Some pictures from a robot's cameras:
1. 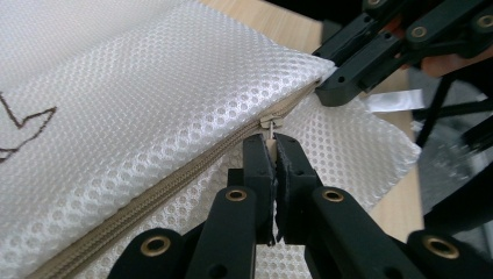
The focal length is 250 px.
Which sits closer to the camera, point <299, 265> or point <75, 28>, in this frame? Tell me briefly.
It's point <299, 265>.
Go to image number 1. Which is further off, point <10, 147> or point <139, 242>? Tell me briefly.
It would be point <10, 147>.
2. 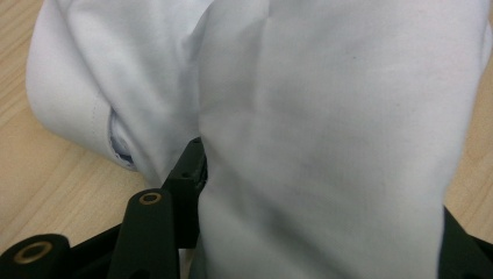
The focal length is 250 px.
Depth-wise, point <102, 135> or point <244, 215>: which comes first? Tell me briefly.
point <244, 215>
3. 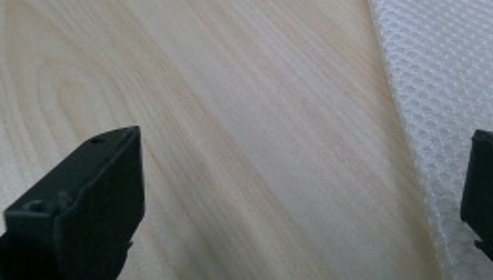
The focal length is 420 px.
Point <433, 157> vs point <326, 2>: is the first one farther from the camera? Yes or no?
no
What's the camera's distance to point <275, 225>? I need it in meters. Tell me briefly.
It's about 0.117 m away.
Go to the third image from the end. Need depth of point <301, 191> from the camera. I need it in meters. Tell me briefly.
Approximately 0.075 m.
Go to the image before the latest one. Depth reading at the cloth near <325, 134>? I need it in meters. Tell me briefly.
Looks like 0.062 m.
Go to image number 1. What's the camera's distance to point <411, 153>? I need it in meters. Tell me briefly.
Maybe 0.123 m.
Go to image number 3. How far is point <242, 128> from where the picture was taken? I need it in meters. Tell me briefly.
0.131 m, roughly.
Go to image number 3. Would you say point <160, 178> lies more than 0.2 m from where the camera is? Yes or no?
no
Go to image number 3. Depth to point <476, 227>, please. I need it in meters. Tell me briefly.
About 0.089 m from the camera.
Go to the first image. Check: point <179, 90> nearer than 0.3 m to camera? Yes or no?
yes
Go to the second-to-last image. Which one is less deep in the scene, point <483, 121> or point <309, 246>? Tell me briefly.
Point <309, 246> is nearer.
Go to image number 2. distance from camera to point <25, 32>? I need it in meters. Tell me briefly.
The camera is 0.132 m from point <25, 32>.
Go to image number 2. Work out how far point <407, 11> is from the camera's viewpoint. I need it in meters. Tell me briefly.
Point <407, 11> sits about 0.062 m away.
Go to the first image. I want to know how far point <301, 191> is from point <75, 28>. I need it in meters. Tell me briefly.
Approximately 0.205 m.
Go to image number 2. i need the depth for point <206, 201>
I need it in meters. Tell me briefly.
That's 0.077 m.
